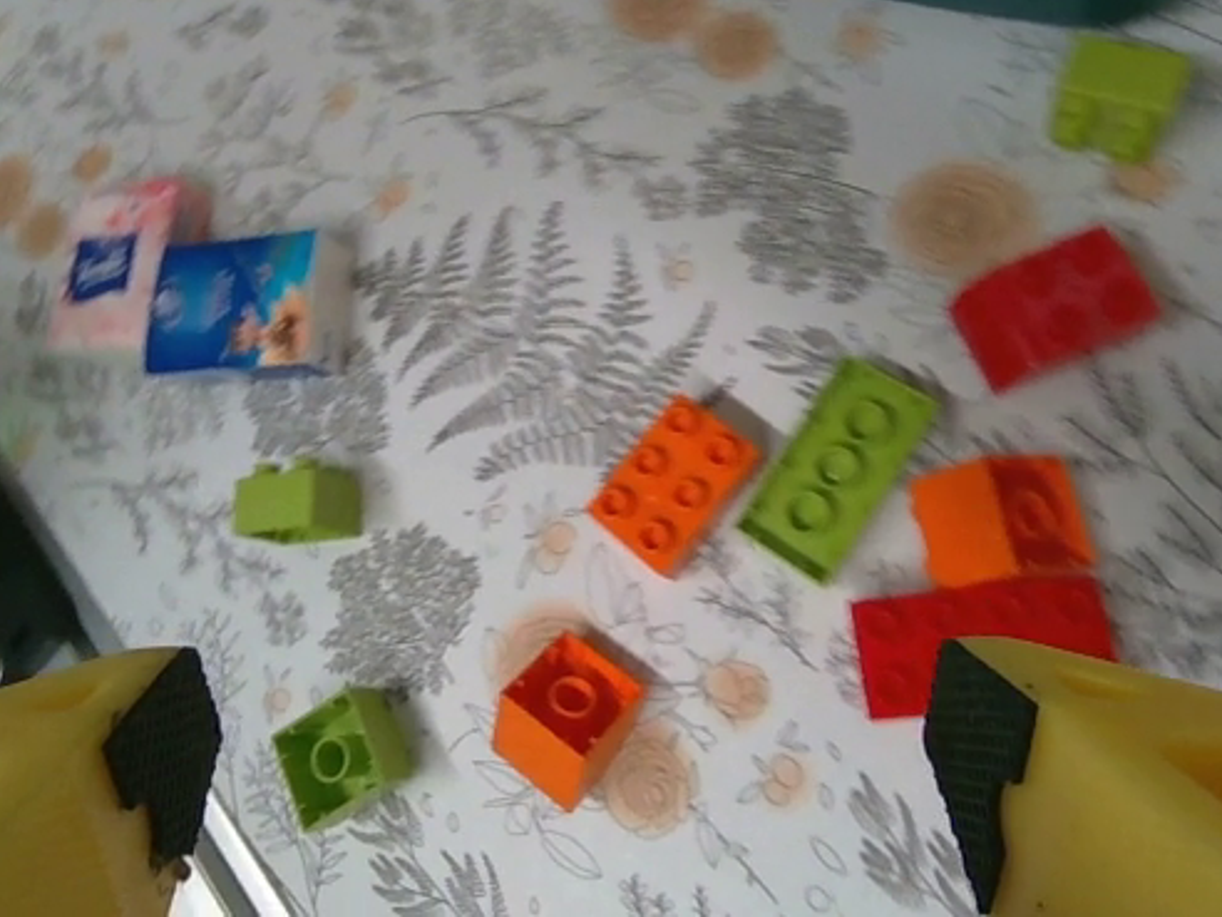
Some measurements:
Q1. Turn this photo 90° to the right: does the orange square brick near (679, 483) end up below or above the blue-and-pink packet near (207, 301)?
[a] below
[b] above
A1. [a] below

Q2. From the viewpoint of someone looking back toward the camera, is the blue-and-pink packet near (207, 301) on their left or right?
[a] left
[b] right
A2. [b] right

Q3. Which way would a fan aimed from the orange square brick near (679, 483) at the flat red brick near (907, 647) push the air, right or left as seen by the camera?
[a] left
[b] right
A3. [b] right

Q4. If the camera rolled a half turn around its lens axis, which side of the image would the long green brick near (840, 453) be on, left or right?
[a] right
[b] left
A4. [b] left

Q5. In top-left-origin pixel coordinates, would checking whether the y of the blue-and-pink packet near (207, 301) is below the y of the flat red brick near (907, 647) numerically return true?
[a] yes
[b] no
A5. [a] yes

